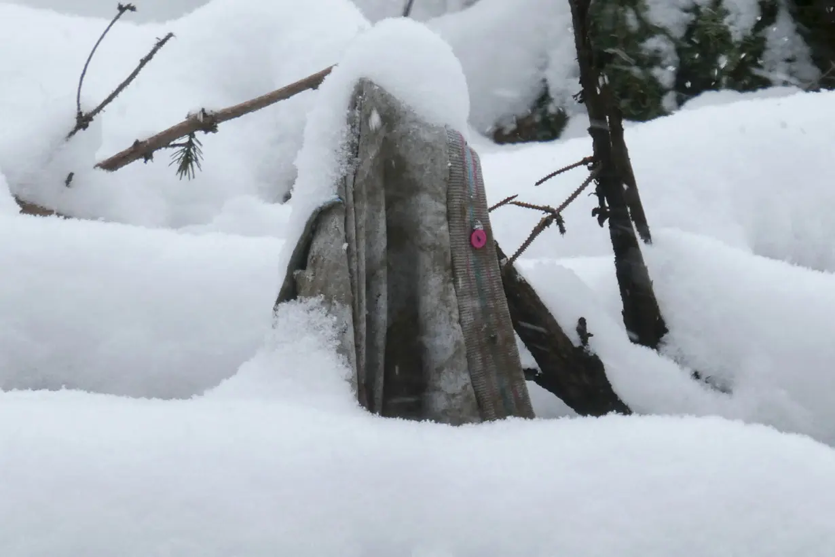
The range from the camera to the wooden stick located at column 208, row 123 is 78.7 cm.
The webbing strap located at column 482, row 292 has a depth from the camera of 56.4 cm.
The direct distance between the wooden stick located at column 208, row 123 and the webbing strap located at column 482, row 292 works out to 33.3 cm.
